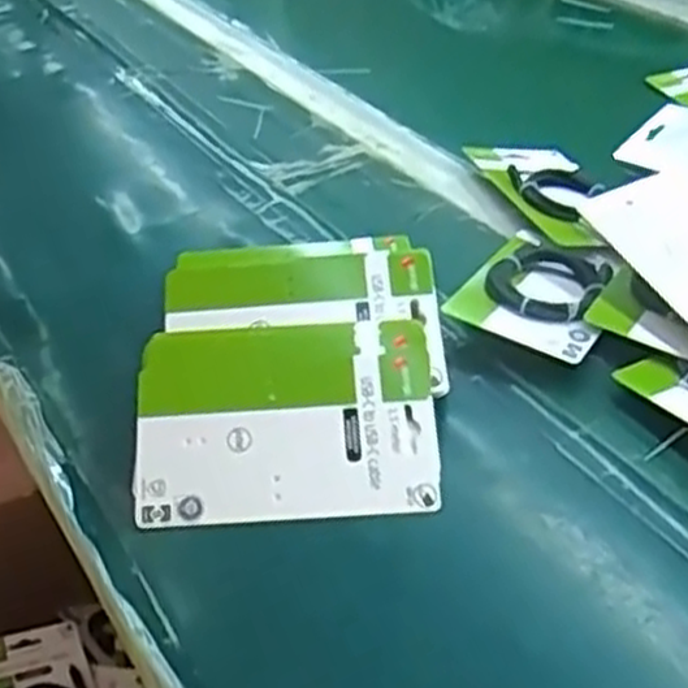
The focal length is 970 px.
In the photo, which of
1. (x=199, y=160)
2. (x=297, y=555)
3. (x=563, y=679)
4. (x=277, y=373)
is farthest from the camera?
(x=199, y=160)

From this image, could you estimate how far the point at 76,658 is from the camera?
903mm

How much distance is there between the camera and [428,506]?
22.89 inches

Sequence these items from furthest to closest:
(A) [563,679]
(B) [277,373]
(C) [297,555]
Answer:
(B) [277,373] → (C) [297,555] → (A) [563,679]

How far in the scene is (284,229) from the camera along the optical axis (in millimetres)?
837

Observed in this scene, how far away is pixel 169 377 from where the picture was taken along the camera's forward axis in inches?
24.28

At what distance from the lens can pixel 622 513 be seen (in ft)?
1.893

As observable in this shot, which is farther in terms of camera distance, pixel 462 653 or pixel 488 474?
pixel 488 474

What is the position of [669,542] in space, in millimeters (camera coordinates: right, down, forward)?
(181, 110, 562)

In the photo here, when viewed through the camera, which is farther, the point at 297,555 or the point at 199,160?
the point at 199,160

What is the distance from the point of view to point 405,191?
0.854 meters

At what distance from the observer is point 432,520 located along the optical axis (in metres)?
0.573

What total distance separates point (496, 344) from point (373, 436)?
0.497 feet

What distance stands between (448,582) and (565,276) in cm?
28.7

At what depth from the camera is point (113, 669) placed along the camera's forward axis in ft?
2.980

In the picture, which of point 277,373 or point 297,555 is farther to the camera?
point 277,373

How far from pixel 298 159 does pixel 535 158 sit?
0.755 ft

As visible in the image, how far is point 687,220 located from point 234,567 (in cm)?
44.7

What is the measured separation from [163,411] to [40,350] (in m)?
0.149

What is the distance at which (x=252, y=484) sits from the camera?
58.6 centimetres

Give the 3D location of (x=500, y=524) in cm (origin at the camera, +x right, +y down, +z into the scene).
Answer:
(8.8, 10.3, 56.7)

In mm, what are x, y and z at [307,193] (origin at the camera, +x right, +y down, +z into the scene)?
(-33, -137, 872)

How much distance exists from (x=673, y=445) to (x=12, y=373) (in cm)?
44.5
